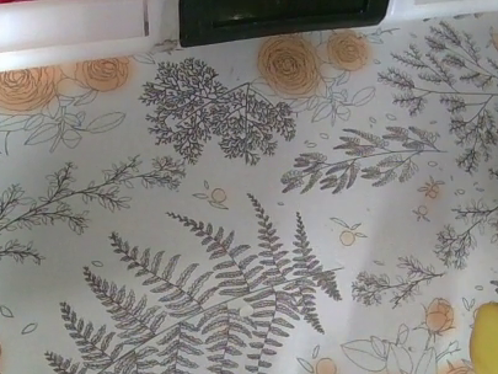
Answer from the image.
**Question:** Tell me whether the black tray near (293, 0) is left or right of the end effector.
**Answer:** right

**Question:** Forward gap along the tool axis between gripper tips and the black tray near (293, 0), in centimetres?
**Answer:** 18.6

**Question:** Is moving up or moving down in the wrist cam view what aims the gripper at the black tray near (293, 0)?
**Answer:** up

